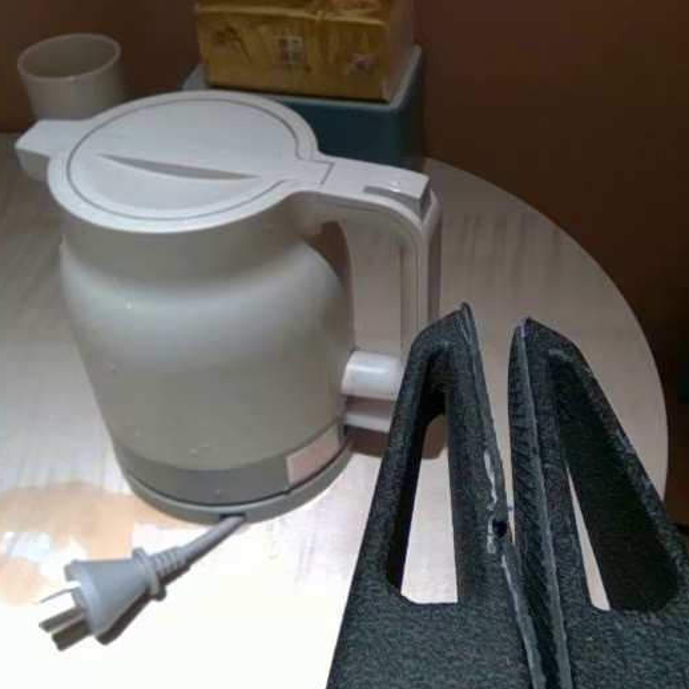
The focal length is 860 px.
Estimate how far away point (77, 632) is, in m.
0.420
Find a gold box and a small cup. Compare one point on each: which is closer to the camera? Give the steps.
Gold box: pixel (305, 31), depth ~ 56.8 cm
Small cup: pixel (68, 64), depth ~ 64.9 cm
Depths: 56.8 < 64.9
Closer: gold box
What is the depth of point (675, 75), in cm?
74.7
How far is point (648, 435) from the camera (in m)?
0.492
